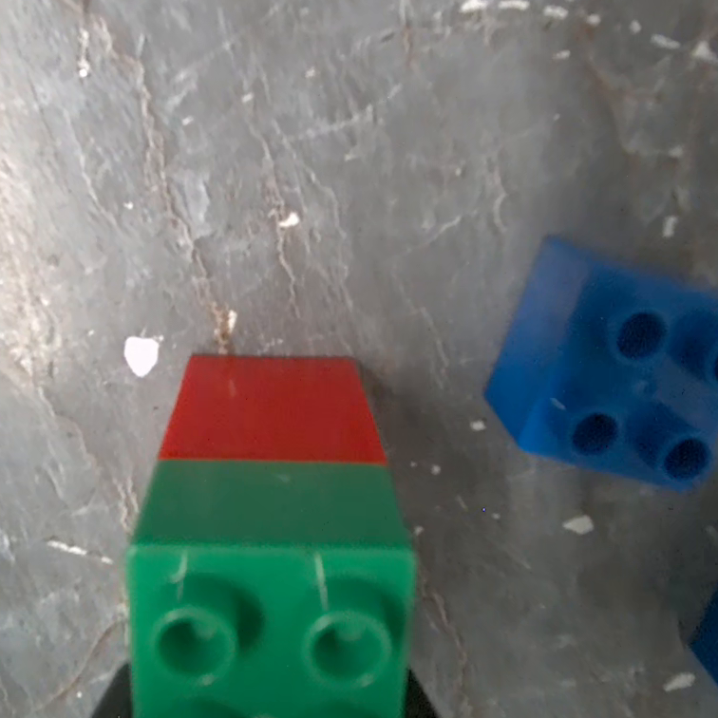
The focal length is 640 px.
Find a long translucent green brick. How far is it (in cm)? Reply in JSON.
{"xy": [270, 553], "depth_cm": 6.9}
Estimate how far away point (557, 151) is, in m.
0.111
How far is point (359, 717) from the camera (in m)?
0.072
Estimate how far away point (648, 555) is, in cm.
13.7
